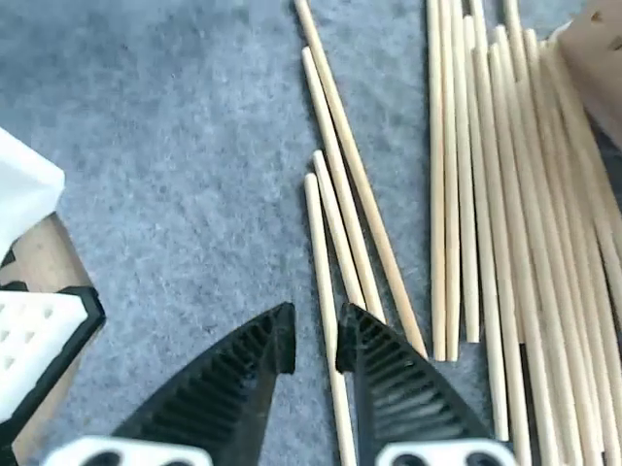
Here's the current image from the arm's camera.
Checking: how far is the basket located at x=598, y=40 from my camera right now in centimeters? 18.6 centimeters.
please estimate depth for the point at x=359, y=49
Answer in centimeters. 21.3 centimeters.
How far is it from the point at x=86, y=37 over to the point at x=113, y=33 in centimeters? 1.2 centimeters.
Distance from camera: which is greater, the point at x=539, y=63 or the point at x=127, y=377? The point at x=539, y=63.
